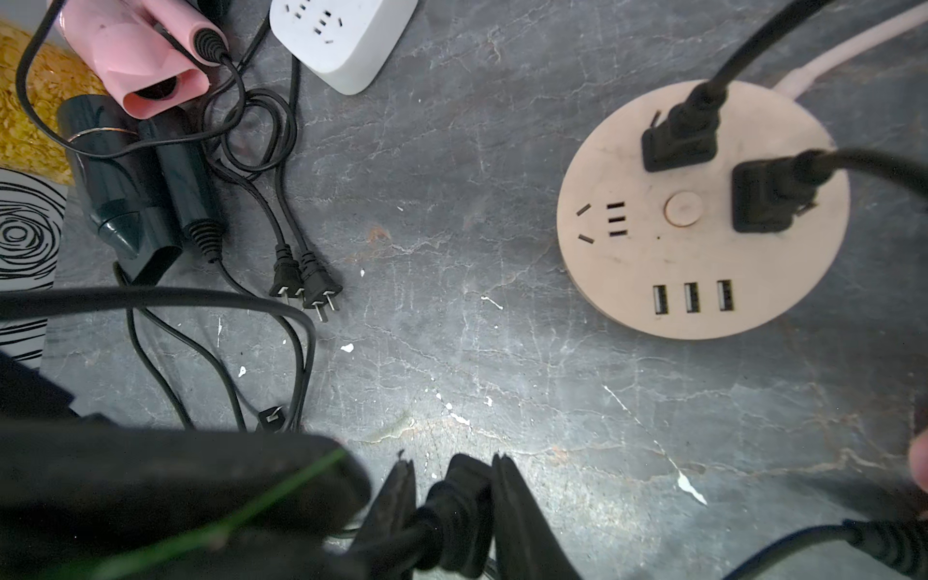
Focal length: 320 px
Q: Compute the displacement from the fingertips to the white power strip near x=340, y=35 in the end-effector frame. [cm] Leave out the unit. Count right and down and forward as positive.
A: [-7.9, -13.3, 20.4]
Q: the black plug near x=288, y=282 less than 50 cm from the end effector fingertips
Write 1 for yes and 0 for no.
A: 1
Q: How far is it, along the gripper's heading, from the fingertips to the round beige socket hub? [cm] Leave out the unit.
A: 7.0
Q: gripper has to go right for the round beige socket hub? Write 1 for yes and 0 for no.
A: 1
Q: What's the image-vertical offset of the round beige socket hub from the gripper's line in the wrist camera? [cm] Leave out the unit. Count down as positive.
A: -2.7
